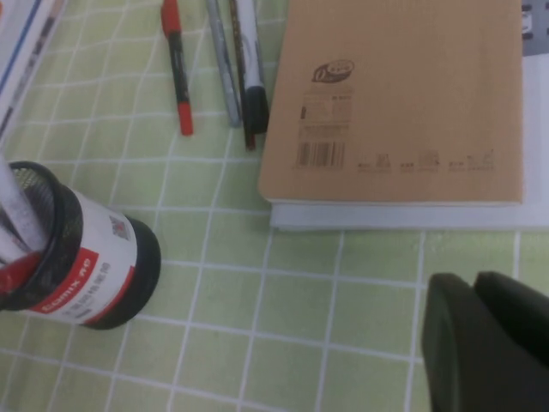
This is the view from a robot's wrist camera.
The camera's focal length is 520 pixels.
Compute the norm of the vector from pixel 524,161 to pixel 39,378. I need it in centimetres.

34.5 cm

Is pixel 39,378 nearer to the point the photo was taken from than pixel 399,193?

no

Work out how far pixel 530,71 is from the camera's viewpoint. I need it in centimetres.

28.8 cm

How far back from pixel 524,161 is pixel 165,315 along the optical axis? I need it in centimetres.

7.8 cm

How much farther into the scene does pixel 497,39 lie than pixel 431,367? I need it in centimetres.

18.2 cm

